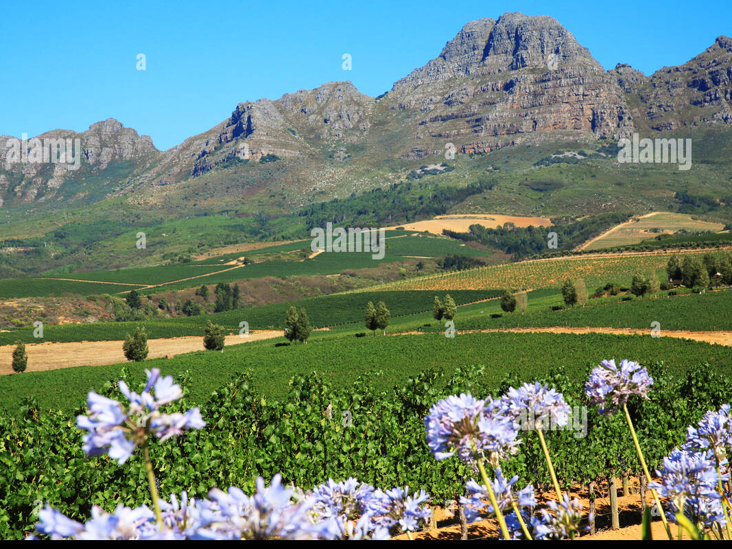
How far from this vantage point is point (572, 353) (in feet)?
157

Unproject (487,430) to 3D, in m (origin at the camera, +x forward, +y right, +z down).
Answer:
(3.31, 0.69, 0.88)

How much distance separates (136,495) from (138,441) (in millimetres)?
12289

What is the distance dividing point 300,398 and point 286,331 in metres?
54.0

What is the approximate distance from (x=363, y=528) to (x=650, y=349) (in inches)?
1932

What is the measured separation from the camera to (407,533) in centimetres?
328

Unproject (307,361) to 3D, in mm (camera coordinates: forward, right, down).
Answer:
(52500, -5306, 7940)

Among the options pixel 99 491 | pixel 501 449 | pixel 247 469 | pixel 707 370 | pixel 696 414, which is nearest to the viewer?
pixel 501 449

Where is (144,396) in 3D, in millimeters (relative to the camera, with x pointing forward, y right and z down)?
(2173, -839, 464)

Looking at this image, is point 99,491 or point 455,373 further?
point 455,373

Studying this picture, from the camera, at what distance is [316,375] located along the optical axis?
19573mm

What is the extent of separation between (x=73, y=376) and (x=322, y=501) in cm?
5404

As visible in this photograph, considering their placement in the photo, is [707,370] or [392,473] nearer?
[392,473]

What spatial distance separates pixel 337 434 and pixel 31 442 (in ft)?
25.1

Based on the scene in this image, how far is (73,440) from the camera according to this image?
1344 centimetres

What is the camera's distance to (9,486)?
11329 millimetres

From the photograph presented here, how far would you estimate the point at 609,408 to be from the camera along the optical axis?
192 inches

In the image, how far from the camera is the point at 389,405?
60.4 feet

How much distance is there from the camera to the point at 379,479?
16031 millimetres

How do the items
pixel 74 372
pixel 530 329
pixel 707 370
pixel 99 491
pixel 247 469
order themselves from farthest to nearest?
pixel 530 329, pixel 74 372, pixel 707 370, pixel 247 469, pixel 99 491

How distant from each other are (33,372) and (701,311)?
67.3m

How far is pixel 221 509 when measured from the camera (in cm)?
215

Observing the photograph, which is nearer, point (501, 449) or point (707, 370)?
point (501, 449)
